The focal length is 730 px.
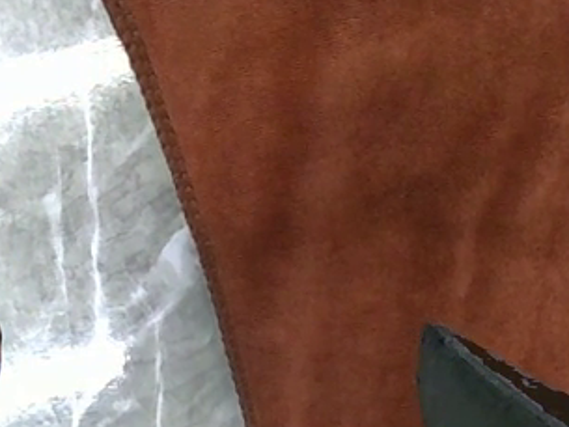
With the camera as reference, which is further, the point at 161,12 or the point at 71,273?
the point at 71,273

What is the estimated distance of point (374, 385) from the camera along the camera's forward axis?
0.252 meters

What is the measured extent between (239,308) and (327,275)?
0.031 metres

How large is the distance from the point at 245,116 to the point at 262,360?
0.082 meters

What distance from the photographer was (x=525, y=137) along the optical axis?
24.7cm

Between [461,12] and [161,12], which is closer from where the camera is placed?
[161,12]

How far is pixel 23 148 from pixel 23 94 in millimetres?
17

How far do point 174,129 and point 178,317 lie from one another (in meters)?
0.064

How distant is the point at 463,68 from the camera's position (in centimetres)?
24.2

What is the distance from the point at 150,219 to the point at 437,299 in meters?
0.100

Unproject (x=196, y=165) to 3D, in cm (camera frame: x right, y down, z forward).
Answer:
(-2.8, -1.5, 23.4)

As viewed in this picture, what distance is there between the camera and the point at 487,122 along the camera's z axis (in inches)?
9.63

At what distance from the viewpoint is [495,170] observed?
0.809ft

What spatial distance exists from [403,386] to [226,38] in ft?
0.430

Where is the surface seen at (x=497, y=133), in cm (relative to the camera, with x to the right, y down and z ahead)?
(6.9, -2.6, 24.5)

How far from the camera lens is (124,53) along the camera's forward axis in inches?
9.14

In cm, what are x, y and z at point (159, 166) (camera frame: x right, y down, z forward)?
(-4.1, -1.5, 23.9)

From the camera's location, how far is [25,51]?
0.749 ft

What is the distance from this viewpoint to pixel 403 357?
0.251m

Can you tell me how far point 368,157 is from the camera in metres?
0.241

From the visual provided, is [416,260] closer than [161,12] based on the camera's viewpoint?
No
